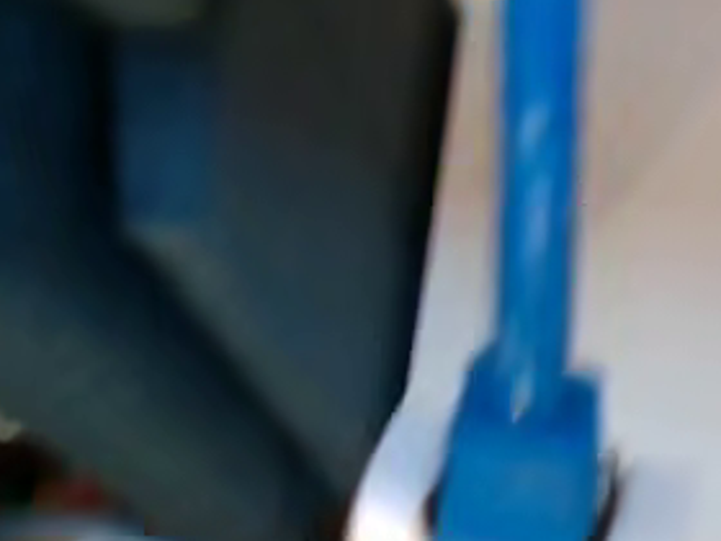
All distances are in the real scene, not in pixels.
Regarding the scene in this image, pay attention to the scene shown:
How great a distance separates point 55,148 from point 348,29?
55.3 cm

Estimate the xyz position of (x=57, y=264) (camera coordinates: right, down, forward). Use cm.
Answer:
(-22.2, -0.4, 118.4)

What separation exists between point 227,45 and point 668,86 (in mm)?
923

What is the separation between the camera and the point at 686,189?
200.4 cm

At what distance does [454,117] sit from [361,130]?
387 mm

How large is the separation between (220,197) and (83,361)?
17.2cm

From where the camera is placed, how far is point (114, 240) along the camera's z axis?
1254mm

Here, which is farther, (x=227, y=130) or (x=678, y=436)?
(x=678, y=436)

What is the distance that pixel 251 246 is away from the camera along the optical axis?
4.468 ft

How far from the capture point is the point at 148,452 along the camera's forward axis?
1.40 m

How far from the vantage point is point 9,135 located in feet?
3.85

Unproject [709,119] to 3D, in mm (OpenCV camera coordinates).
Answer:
(458, -199, 2041)

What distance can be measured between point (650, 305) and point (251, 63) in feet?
2.50

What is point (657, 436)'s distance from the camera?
73.61 inches

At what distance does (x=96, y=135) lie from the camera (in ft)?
4.12

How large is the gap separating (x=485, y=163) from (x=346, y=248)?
45.1cm

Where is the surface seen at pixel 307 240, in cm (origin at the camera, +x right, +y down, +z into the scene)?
(-5.1, -2.9, 152.6)

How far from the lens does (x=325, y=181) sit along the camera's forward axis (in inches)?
62.52

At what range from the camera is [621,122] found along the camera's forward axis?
6.796ft

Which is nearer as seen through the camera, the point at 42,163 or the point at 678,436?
the point at 42,163
